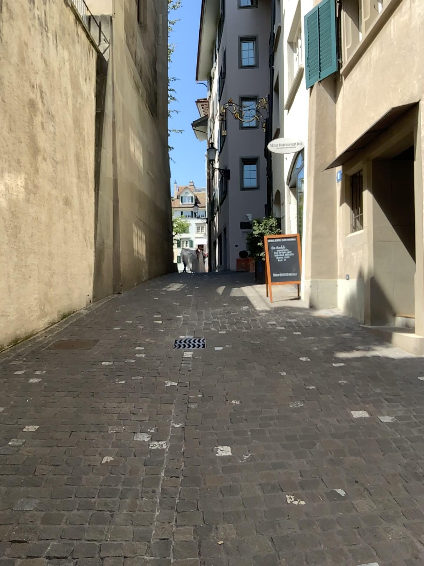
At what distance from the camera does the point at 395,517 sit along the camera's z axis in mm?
2160

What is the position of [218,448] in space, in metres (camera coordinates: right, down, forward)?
(0.03, 1.01, 2.87)

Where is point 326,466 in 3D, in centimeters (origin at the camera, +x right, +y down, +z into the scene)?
(63, 102, 261)

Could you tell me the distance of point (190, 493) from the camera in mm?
2410

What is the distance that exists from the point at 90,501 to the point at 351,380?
94.3 inches

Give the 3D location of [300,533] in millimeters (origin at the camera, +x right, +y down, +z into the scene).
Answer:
(383, 1100, 2082)

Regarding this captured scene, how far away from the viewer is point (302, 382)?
3959 mm

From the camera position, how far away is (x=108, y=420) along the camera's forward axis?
3262 mm

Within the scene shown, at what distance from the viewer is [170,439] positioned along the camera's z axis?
9.81 ft

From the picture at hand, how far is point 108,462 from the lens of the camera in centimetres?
269

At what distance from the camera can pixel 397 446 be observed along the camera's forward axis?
9.21 ft

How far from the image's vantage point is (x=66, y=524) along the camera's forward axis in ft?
7.05

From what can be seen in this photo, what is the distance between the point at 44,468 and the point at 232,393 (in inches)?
62.5

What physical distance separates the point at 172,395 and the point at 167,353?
3.78 feet

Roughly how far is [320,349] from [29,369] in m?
2.84

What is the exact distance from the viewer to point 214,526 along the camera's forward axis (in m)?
2.15
